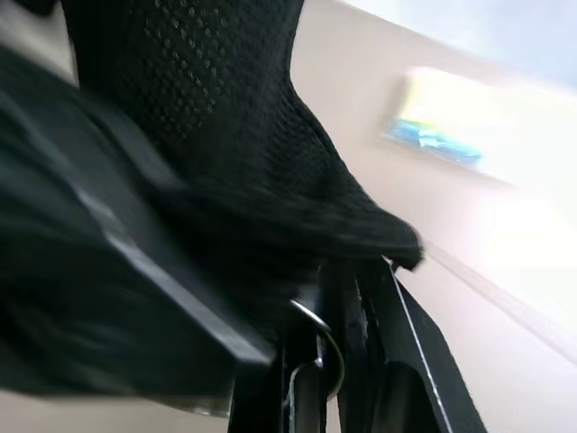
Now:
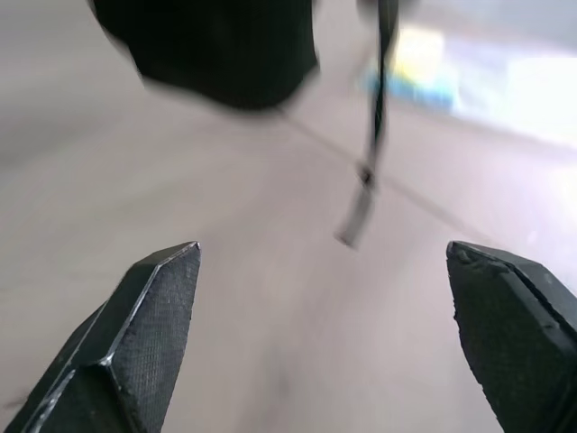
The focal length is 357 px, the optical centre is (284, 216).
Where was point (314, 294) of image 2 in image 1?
hidden
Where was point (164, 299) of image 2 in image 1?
on the gripper
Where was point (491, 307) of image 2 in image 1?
on the gripper
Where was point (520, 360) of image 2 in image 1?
on the gripper
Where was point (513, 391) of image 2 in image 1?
on the gripper
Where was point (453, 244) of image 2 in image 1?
on the gripper
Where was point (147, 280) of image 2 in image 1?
on the gripper
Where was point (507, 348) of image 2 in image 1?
on the gripper
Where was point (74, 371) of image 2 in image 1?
on the gripper
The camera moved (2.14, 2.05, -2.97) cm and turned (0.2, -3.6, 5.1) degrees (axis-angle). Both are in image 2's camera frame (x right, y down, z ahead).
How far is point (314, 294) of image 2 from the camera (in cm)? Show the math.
Match in image 1: hidden, so can't triangulate
Depth by eye ≈ 17.9 cm
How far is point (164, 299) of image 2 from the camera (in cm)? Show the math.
Match in image 1: it moves with the camera, so can't triangulate
Depth by eye ≈ 7.5 cm
